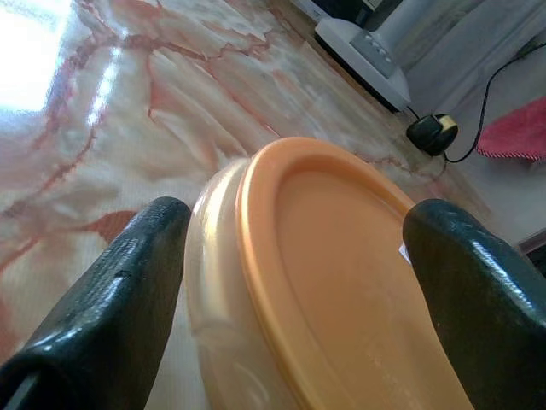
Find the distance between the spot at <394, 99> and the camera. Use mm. 640
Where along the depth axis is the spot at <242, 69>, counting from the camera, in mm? 310
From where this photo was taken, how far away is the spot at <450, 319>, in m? 0.079
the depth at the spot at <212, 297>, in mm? 76
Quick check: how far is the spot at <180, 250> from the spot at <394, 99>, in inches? 25.0
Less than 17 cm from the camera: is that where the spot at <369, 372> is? yes
